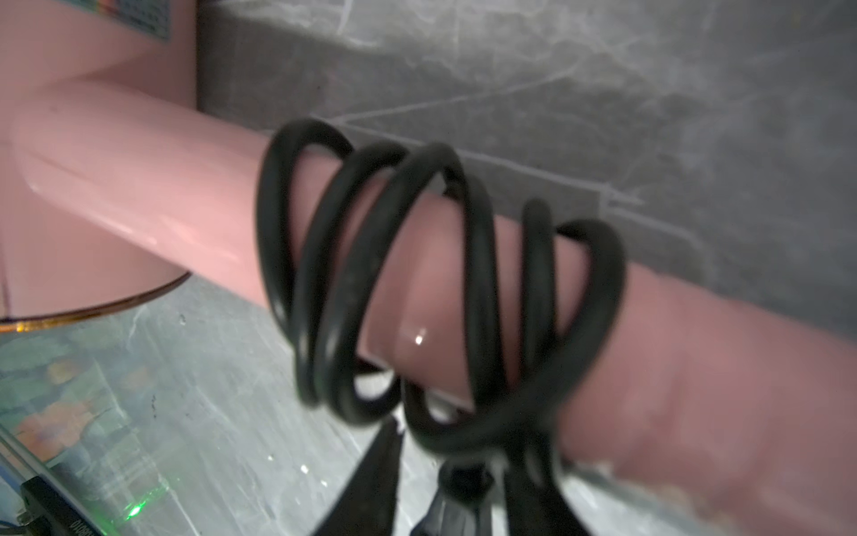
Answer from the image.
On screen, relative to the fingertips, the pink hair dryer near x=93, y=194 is higher.
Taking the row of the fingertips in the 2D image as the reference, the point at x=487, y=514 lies below it.
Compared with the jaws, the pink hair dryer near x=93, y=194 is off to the left.
